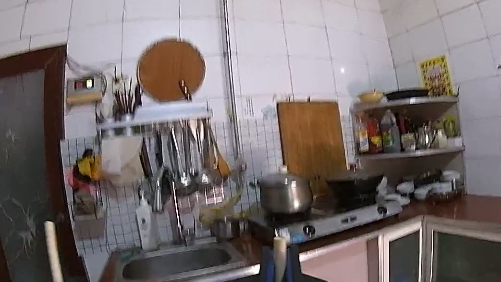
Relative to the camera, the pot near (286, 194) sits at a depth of 128.6 centimetres.
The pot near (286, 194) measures 23.0 centimetres across.
